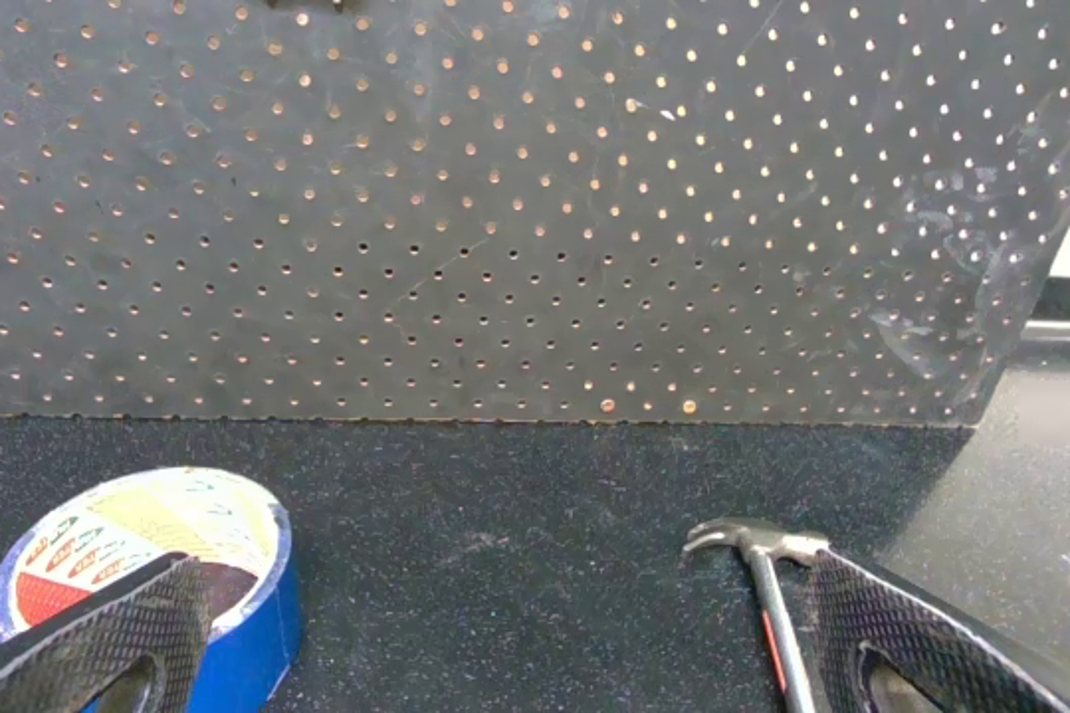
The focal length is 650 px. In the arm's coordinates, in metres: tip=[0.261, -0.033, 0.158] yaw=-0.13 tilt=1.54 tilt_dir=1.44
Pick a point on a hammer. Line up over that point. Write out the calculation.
Hammer: pixel (773, 607)
Where the gripper would land: below the image
Error right in the image ≈ 0.123 m
Error up in the image ≈ 0.115 m
Image right, in the arm's axes = (cos(yaw), sin(yaw)) = (cos(-0.13), sin(-0.13)) = (0.992, -0.130)
Image up, in the arm's axes = (-sin(yaw), cos(yaw)) = (0.130, 0.992)
Move = error right * image right + error up * image up = 0.123 * (0.992, -0.130) + 0.115 * (0.130, 0.992) = (0.137, 0.098) m
New position = tip + move = (0.261, -0.033) + (0.137, 0.098) = (0.398, 0.065) m
Length of the move = sqrt(0.137^2 + 0.098^2) = 0.168 m
Lined up already (within 0.02 m)? 0.168 >= 0.02, so no
